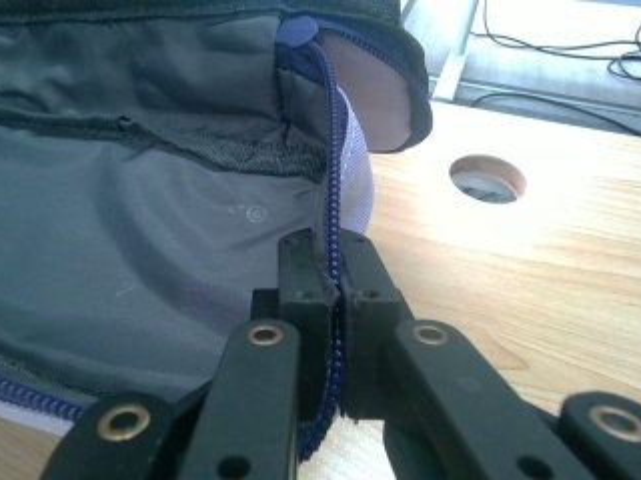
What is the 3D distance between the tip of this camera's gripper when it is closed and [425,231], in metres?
0.166

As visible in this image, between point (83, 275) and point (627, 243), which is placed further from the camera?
point (627, 243)

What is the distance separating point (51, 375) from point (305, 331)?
0.057 metres

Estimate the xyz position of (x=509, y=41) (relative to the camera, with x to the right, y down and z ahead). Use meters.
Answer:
(0.783, -0.831, 1.874)

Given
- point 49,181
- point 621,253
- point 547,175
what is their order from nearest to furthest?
point 49,181 < point 621,253 < point 547,175

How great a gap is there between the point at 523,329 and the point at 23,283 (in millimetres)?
215

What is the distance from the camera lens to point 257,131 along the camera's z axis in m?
0.149

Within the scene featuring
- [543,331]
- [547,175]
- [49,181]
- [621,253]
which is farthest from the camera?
[547,175]

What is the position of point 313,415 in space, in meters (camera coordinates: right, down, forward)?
(-0.001, 0.032, 0.079)

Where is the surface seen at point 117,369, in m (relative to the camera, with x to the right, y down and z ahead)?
(-0.043, 0.027, 0.088)

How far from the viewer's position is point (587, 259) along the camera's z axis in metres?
0.256

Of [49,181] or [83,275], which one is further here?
[49,181]

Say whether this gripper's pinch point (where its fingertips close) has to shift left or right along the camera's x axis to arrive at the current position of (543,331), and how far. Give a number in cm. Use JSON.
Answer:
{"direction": "right", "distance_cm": 11.0}

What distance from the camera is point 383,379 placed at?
7.6 centimetres

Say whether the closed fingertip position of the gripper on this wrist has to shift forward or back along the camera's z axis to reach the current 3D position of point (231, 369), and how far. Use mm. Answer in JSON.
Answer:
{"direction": "back", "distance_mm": 52}

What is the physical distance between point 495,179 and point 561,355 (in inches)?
5.34

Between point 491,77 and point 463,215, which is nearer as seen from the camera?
point 463,215

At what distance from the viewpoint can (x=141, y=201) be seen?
128mm

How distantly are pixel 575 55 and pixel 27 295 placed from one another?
215.2cm

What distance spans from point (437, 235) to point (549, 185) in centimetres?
9.4

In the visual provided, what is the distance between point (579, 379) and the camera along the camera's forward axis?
20.8 centimetres

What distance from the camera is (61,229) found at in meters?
0.122

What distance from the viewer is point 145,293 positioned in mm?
102

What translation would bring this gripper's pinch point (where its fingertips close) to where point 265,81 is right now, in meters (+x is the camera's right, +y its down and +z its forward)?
(-0.018, -0.059, 0.031)

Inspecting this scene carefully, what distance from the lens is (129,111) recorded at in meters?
0.160

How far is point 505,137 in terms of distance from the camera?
1.090 feet
